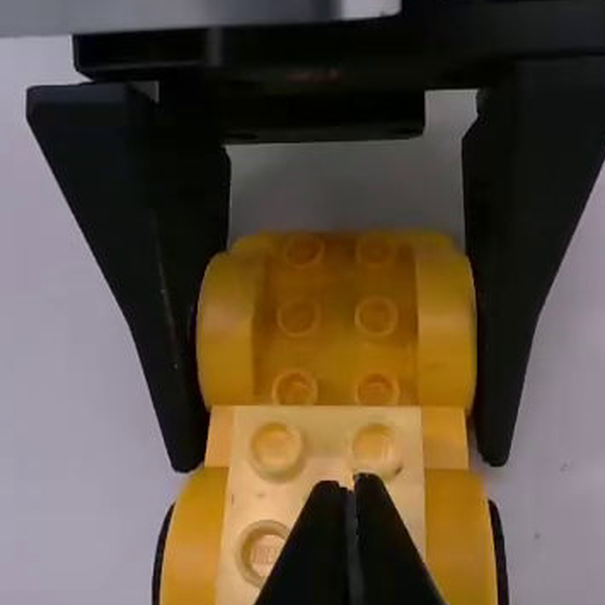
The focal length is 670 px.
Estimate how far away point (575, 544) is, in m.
0.14
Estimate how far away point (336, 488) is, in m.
0.09
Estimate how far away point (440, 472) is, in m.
0.11
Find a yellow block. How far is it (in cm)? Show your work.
Position in the image: (328, 321)
Edge pixels: (198, 317), (474, 322)
Span in the image = √((474 - 198)² + (322 - 317)²) = 276 px
True span ≈ 5.0 cm
Depth = focal length · true span / span in the image = 670 · 5.0 / 276 = 12.1 cm
